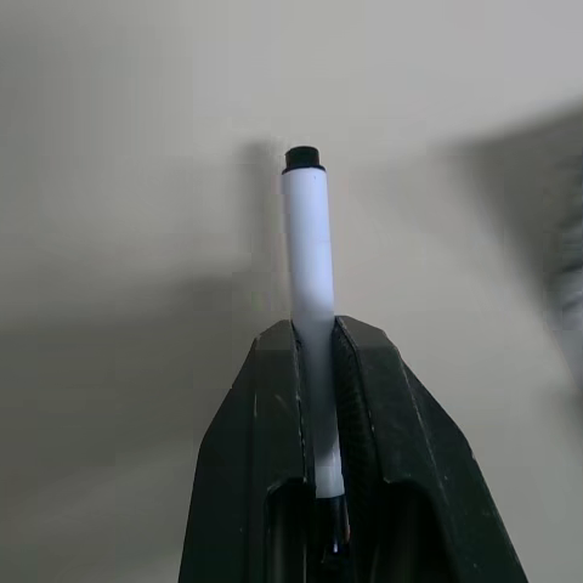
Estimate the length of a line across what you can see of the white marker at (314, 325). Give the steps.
Actual size ~ 6.8 cm
Edge pixels: (301, 147), (328, 497)
Size in the image = sqrt((328 - 301)**2 + (497 - 147)**2) = 351 px
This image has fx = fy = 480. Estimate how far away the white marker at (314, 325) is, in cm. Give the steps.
Depth = focal length * actual size / size in the image = 480 * 6.8 / 351 = 9.3 cm
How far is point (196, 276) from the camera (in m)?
0.112
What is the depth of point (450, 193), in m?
0.128
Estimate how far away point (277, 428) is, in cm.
6.5
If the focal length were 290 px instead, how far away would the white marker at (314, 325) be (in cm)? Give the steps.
Depth = focal length * actual size / size in the image = 290 * 6.8 / 351 = 5.6 cm
